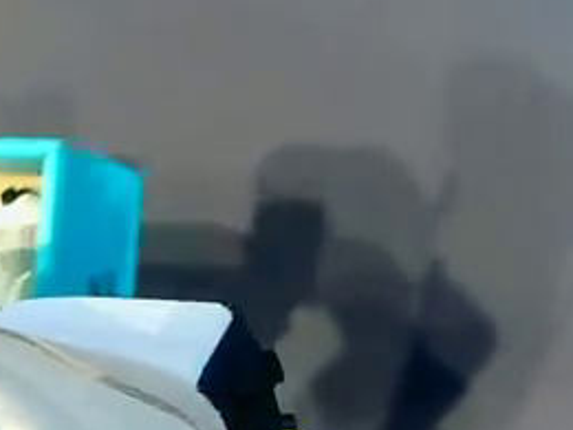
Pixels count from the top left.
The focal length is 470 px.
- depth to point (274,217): 35.9 centimetres
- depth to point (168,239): 35.8 centimetres
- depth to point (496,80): 36.1 centimetres
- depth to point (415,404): 35.3 centimetres
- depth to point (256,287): 35.7 centimetres
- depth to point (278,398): 35.3 centimetres
